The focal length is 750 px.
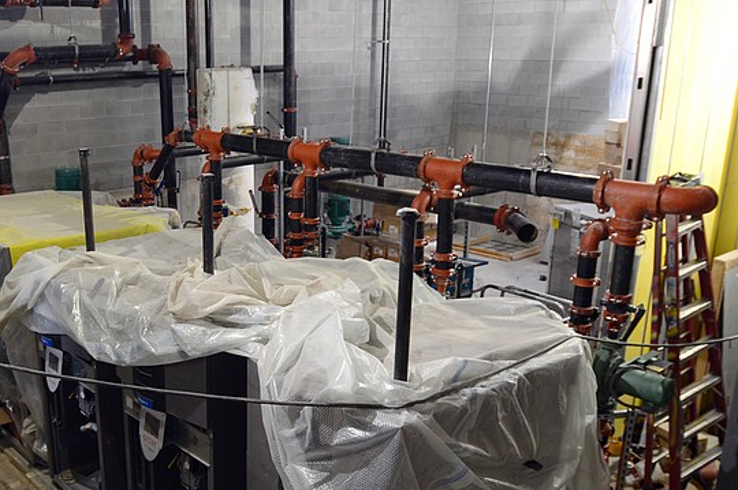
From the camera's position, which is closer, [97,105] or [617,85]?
[97,105]

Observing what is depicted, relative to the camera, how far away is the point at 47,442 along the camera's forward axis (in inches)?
148

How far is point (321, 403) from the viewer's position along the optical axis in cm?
207

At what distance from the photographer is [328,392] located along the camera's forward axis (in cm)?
213

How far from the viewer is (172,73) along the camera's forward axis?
7.01m

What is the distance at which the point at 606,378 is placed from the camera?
3.48m

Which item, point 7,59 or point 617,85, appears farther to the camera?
point 617,85

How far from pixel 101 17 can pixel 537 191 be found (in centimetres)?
487

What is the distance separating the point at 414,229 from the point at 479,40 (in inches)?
326

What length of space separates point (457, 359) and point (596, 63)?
7216 millimetres

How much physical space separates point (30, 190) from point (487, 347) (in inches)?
206

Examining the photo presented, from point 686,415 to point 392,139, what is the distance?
19.2 ft

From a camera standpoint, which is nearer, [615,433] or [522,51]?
[615,433]

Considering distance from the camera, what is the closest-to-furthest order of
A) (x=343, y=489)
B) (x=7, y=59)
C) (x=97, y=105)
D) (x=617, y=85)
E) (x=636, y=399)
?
1. (x=343, y=489)
2. (x=636, y=399)
3. (x=7, y=59)
4. (x=97, y=105)
5. (x=617, y=85)

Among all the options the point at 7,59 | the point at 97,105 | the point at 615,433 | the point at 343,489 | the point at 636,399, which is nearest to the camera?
the point at 343,489

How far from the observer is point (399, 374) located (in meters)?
2.16

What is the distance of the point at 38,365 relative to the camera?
3.55 m

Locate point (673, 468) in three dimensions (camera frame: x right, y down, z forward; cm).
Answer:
(137, 106, 385)

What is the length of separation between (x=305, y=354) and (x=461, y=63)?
27.8 ft

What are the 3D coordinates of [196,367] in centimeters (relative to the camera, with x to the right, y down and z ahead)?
(-63, 45, 265)

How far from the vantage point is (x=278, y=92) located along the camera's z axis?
27.3 ft

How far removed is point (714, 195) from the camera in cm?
317

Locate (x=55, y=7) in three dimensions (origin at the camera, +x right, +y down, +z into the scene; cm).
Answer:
(-275, -210, 632)
